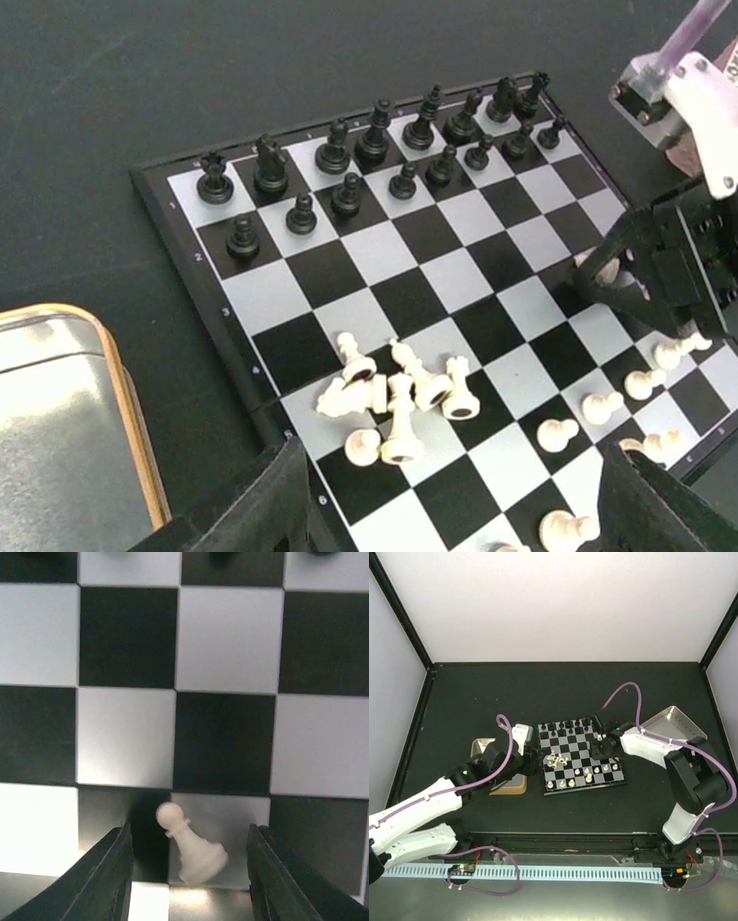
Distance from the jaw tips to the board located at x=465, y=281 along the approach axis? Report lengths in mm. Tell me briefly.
209 mm forward.
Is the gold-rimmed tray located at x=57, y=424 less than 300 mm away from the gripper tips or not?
Yes
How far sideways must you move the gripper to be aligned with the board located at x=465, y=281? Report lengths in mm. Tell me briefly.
3 mm to the right, approximately.
